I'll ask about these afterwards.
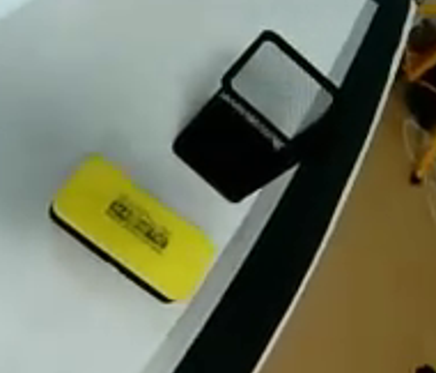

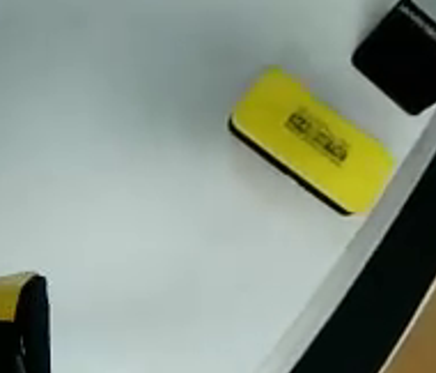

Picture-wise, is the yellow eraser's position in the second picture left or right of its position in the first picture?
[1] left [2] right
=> 2
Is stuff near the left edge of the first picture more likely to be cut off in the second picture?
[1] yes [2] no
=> 2
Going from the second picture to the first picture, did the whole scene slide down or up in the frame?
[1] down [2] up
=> 1
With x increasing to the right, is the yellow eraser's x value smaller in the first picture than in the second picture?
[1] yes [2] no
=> 1
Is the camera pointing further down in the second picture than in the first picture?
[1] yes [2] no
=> 1
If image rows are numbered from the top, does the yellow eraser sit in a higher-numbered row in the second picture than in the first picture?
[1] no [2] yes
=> 1
